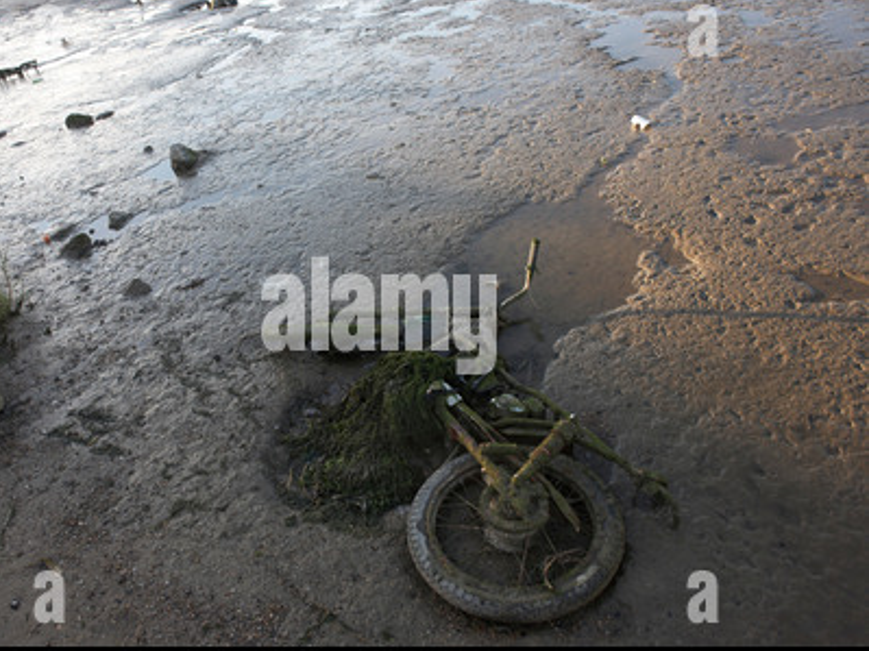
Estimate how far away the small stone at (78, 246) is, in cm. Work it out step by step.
Edges: (60, 248), (93, 248)
Physical span ≈ 33.7 cm
Apparent span = 93 - 60 = 33 px
Focal length ≈ 600 px
Distance = focal length · physical span / apparent span = 600 · 33.7 / 33 = 612.7 cm
